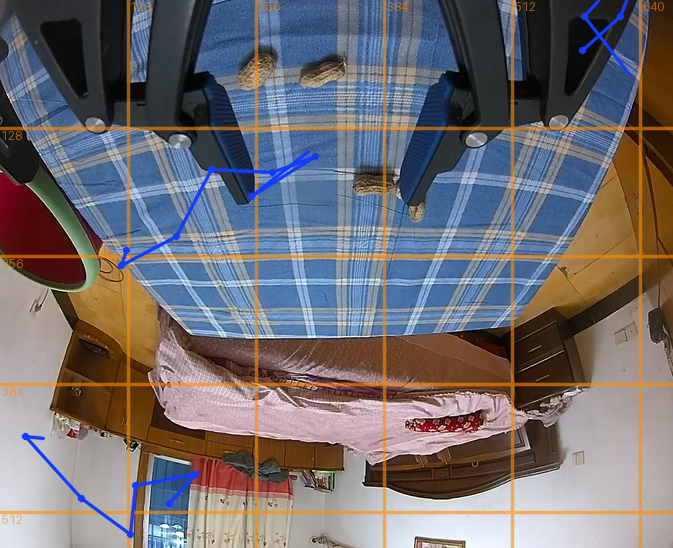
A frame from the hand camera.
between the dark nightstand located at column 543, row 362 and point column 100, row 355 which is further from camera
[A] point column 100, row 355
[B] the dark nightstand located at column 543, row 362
[A]
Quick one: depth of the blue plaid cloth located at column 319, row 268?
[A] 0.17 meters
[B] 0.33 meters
[B]
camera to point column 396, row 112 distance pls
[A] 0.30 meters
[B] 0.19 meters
[B]
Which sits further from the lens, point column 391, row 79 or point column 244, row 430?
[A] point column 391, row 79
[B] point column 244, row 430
[B]
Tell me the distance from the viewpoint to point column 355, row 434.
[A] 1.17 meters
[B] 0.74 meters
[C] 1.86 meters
[C]
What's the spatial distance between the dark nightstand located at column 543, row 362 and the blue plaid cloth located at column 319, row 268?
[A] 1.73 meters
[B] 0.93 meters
[A]
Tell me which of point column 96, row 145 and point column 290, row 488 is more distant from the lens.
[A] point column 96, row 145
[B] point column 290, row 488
[B]
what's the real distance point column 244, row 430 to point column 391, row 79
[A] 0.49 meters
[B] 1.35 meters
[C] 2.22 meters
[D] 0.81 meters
[C]
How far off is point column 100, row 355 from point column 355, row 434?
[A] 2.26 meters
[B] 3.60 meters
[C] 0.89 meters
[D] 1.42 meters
[A]
